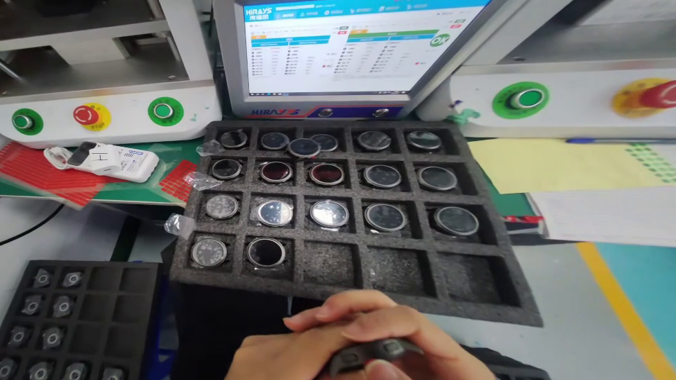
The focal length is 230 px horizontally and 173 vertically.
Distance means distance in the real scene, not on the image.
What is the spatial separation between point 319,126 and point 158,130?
0.257 meters

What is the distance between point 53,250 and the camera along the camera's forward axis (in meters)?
0.362

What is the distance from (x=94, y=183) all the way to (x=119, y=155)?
0.085 metres

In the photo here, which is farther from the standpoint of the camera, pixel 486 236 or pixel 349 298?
pixel 486 236

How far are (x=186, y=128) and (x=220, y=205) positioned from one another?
182 mm

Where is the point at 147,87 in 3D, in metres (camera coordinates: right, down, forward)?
(-0.268, -0.210, 0.259)

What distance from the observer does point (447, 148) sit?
0.416m

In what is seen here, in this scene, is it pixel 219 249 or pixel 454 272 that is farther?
pixel 454 272

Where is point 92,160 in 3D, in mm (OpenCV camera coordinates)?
(-341, -57, 221)

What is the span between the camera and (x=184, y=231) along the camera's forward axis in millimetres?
235

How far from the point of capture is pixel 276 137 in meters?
0.342

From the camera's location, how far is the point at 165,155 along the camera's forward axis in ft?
1.013

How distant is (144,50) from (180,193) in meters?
0.337

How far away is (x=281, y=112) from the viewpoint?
365mm

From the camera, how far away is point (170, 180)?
11.53 inches

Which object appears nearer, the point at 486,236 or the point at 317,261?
the point at 317,261

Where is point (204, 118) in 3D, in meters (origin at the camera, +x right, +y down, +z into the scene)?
(-0.194, -0.152, 0.308)

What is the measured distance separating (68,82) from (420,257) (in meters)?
0.635

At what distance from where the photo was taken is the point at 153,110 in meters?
0.268

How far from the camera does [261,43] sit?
0.802 feet

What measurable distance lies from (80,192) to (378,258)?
1.479ft
